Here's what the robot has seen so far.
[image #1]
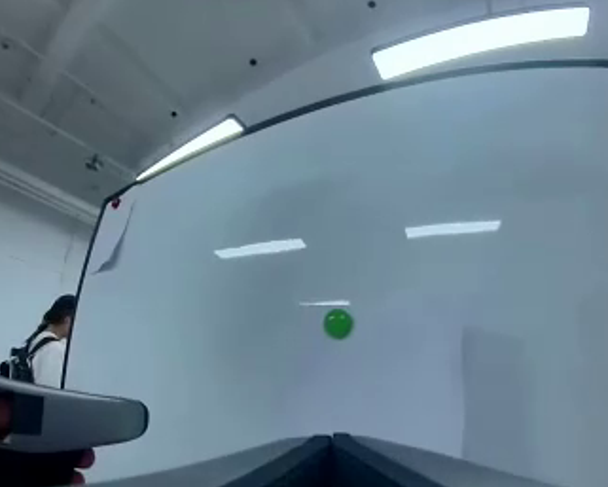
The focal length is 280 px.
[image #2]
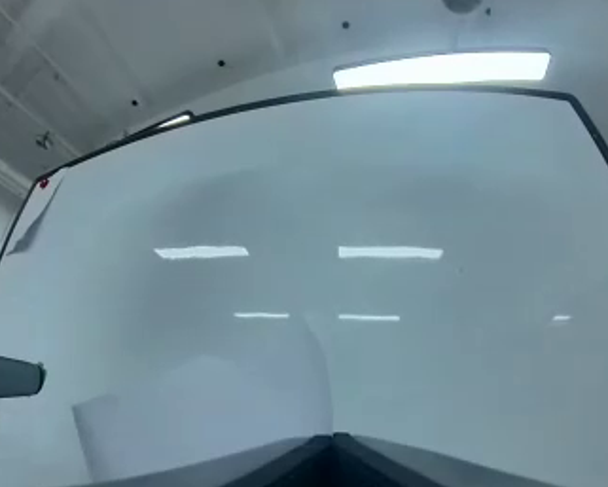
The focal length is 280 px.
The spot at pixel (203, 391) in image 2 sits 9.8 inches from the camera.
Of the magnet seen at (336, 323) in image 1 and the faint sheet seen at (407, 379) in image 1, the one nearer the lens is the faint sheet.
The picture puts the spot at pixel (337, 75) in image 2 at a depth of 57.9 inches.
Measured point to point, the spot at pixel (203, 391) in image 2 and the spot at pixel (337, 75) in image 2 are 64.5 inches apart.
